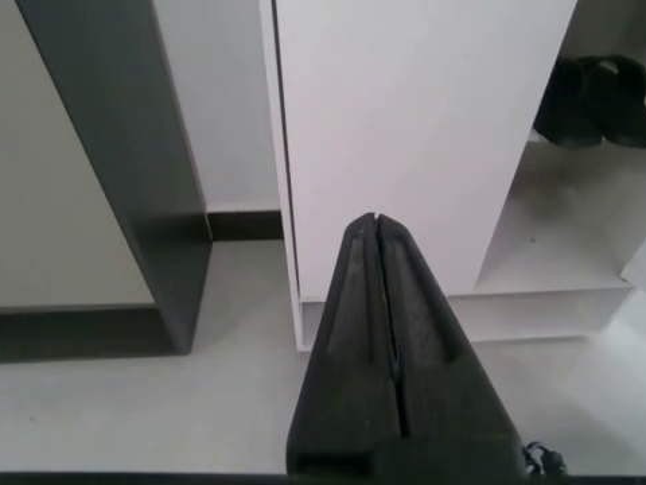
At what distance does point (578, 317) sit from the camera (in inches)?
18.69

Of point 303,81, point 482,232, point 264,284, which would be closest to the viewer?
point 303,81

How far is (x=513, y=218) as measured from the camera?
489 mm

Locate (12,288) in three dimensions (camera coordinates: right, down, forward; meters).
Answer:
(-0.268, 0.040, 0.387)

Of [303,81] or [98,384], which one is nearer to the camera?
[303,81]

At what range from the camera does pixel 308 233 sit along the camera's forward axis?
0.35 meters

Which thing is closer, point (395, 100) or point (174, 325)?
point (395, 100)

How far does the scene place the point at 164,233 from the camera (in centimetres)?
42.3

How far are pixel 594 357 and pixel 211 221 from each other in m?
0.49

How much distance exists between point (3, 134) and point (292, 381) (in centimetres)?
32.5

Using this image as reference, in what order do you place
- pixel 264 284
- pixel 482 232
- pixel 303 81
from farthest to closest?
pixel 264 284, pixel 482 232, pixel 303 81

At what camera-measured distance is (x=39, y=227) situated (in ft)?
1.11

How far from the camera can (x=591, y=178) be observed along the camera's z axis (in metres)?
0.47

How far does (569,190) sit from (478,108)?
0.30m

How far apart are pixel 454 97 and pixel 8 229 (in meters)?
0.34

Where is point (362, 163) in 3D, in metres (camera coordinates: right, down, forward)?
(0.028, -0.056, 0.310)

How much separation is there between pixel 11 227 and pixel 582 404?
1.793 ft

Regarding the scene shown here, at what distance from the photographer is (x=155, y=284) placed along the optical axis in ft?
1.29

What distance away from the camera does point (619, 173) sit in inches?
16.81

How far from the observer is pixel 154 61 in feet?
1.33

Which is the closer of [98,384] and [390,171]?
[390,171]

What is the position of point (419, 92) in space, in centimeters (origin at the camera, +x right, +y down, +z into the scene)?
(6.1, -9.4, 27.3)

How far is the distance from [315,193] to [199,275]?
10.70 inches
